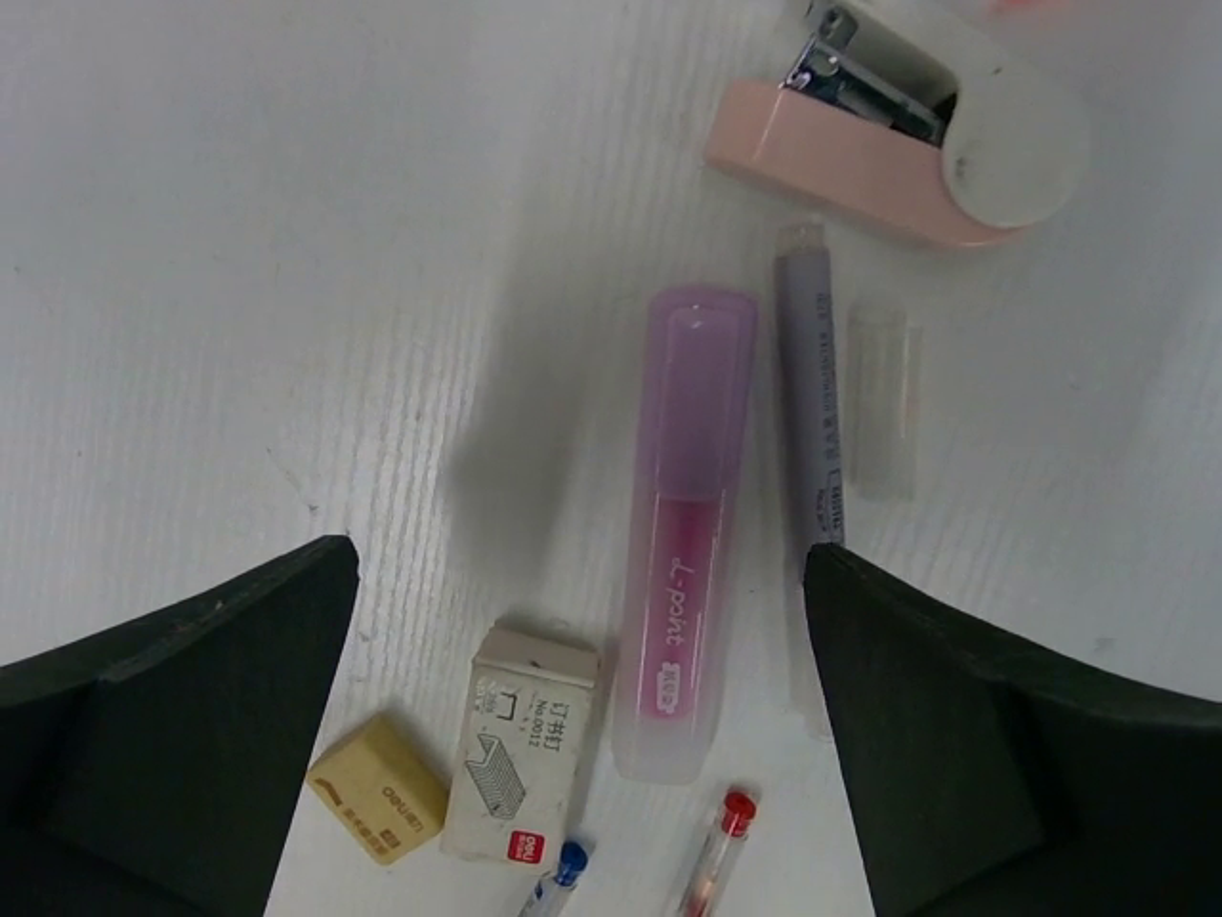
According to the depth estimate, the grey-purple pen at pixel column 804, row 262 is 16 cm from the camera.
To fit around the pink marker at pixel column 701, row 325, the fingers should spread 2 cm.
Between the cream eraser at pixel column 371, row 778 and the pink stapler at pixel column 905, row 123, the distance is 19 cm.
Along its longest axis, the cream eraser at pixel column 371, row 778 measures 3 cm.
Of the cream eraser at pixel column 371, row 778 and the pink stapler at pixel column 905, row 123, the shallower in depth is the pink stapler.
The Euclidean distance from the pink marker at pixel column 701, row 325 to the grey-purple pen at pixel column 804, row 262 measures 3 cm.
